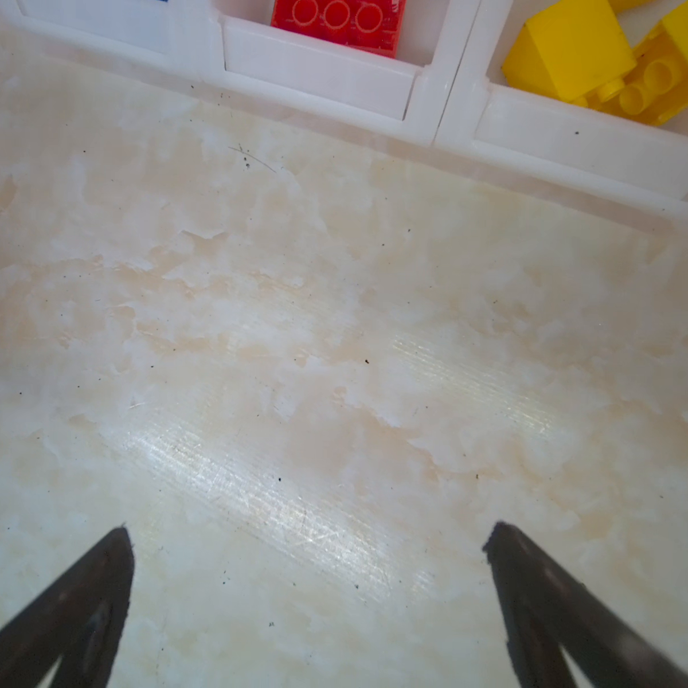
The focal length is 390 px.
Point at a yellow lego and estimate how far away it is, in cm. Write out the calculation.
Pixel: (571, 61)
Edges: (520, 32), (636, 64)
Span in pixels = √((636 − 520)² + (64 − 32)²) = 120 px
Real span ≈ 4.8 cm
Distance from the camera = focal length × real span / span in pixels = 390 × 4.8 / 120 = 15.6 cm
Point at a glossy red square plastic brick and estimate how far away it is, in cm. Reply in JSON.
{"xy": [360, 24], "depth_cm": 18.9}
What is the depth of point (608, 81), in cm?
16.1
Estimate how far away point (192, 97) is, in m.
0.23
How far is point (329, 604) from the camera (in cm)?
21.5
